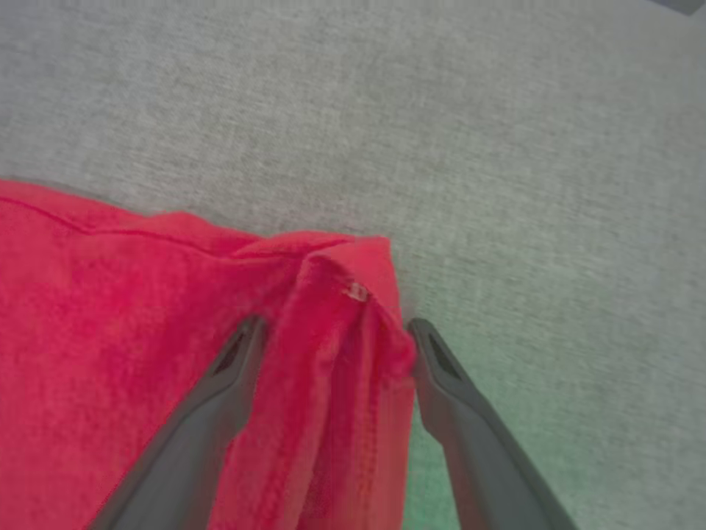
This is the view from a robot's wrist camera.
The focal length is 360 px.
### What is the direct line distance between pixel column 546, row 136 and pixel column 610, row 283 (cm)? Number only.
5.9

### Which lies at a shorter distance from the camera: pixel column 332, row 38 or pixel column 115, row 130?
pixel column 115, row 130

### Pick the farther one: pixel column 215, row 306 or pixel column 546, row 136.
pixel column 546, row 136

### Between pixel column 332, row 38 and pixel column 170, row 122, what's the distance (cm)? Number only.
6.7

